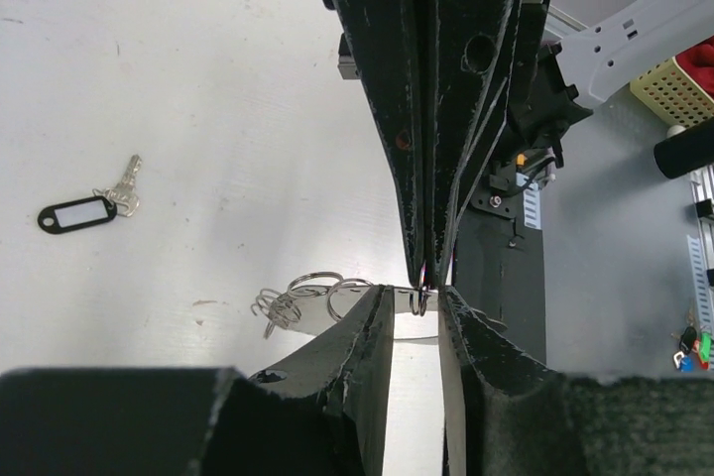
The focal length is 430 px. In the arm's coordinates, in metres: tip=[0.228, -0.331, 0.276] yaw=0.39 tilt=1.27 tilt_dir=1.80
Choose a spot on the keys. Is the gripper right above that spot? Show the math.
Keys: at (92, 206)
Going straight down, the gripper lands at: (273, 355)
Offset right in the picture ~ -0.149 m
Offset up in the picture ~ 0.101 m
Picture right, in the arm's axes = (cos(yaw), sin(yaw)) = (cos(0.39), sin(0.39)) = (0.925, 0.380)
Picture up, in the arm's axes = (-sin(yaw), cos(yaw)) = (-0.380, 0.925)
Move = offset right * picture right + offset up * picture up = -0.149 * (0.925, 0.380) + 0.101 * (-0.380, 0.925) = (-0.176, 0.037) m
Goal = tip + move = (0.228, -0.331) + (-0.176, 0.037) = (0.052, -0.294) m
Distance to move = sqrt((-0.176)**2 + 0.037**2) = 0.180 m
Lined up (within 0.02 m)? 0.180 >= 0.02, so no
